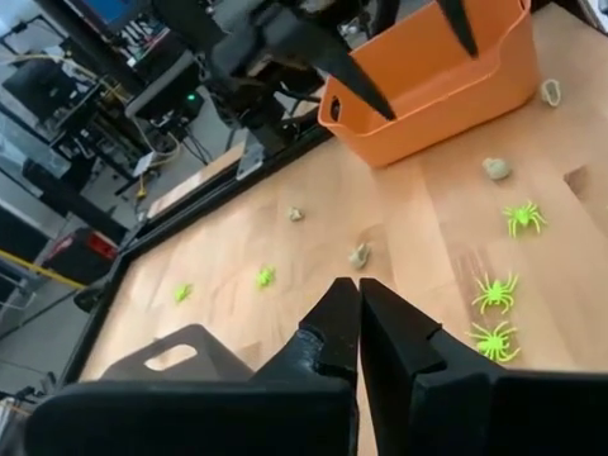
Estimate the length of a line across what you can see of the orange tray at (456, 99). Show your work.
True size ~ 19.8 cm
Edge pixels: (320, 123), (531, 30)
Apparent size = sqrt((531 - 320)**2 + (123 - 30)**2) = 231 px
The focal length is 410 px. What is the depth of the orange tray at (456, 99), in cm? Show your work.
Depth = focal length * true size / apparent size = 410 * 19.8 / 231 = 35.1 cm
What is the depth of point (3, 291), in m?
3.75
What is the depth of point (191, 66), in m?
0.90
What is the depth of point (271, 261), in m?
0.46
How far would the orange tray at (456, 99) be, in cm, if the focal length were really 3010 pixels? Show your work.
Depth = focal length * true size / apparent size = 3010 * 19.8 / 231 = 258.0 cm
